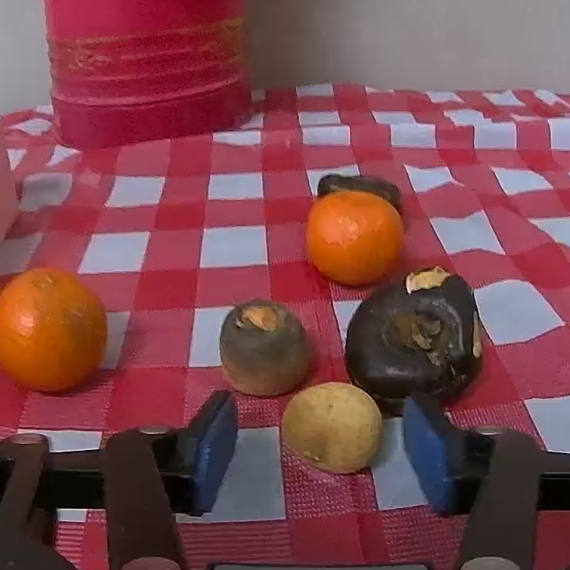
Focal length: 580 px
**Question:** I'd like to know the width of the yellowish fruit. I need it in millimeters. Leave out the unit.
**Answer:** 29

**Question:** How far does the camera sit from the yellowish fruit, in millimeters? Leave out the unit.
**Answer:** 151

